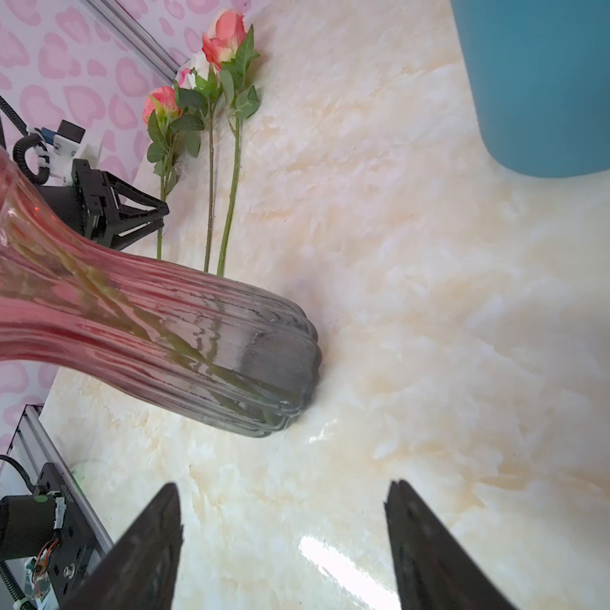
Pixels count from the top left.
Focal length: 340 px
For the fingertips, which is closer: the pink vase @ (191, 339) or the green stem @ (229, 221)? -> the pink vase
the blue vase @ (591, 77) less than 0.4 m from the end effector fingertips
Answer yes or no. -> yes
